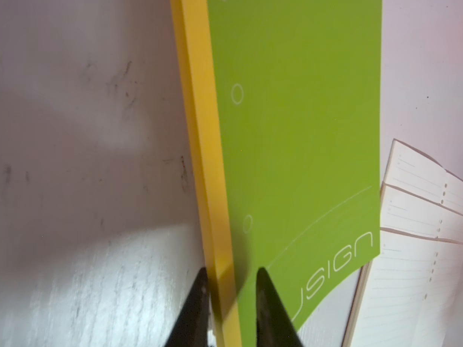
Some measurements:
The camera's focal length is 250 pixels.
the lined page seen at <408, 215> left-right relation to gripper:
Right
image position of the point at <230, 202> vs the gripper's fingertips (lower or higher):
Higher
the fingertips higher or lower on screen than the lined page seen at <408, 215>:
Lower
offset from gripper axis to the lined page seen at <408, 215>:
7.1 inches to the right and 3.6 inches down
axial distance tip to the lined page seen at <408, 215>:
5.3 inches
